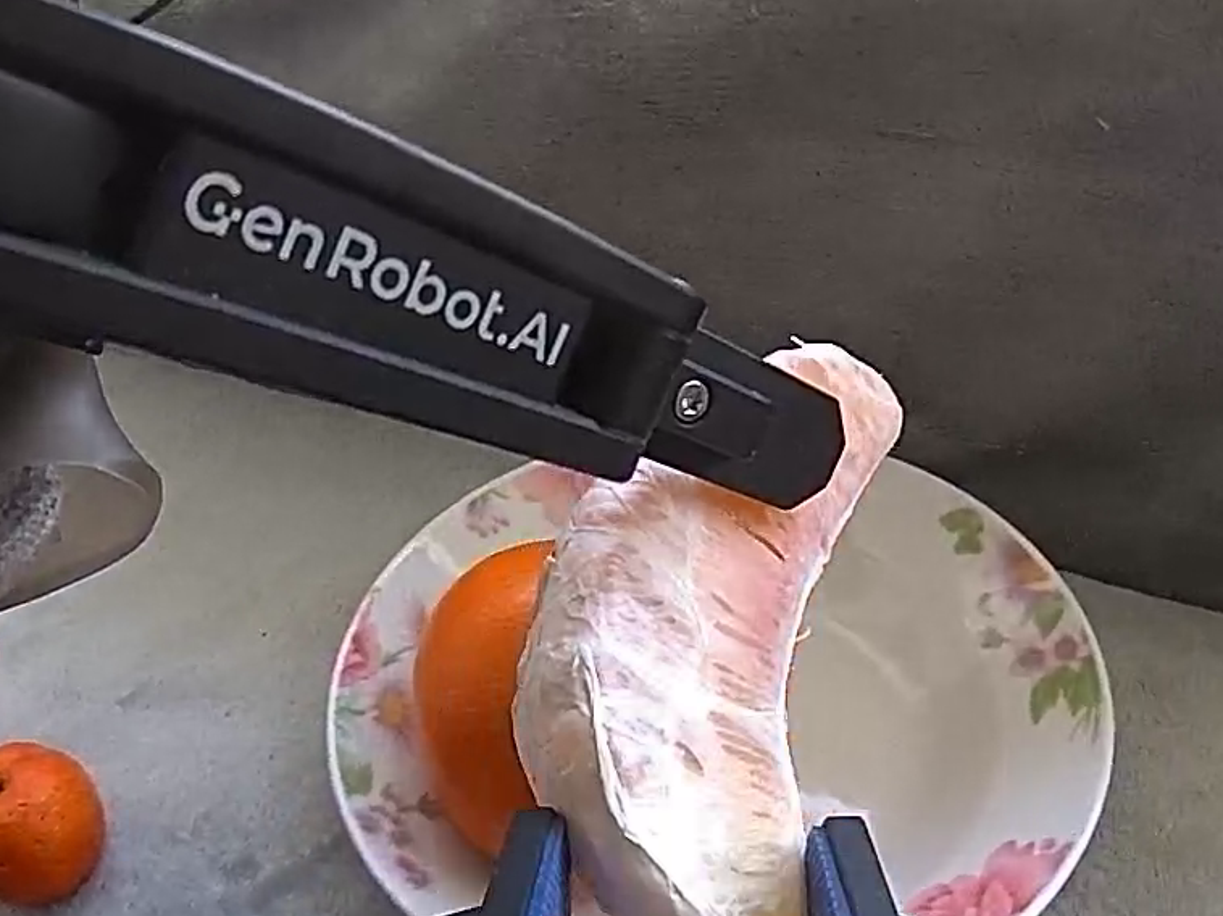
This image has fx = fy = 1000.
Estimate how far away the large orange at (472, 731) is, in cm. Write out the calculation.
True size: about 5.7 cm
Endpoints: (465, 837), (486, 557)
Size in pixels = sqrt((486 - 465)^2 + (837 - 557)^2) = 281 px
Distance = focal length * true size / size in pixels = 1000 * 5.7 / 281 = 20.3 cm
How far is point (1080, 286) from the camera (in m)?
0.23
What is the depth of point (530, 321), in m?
0.07
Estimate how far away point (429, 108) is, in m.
0.25
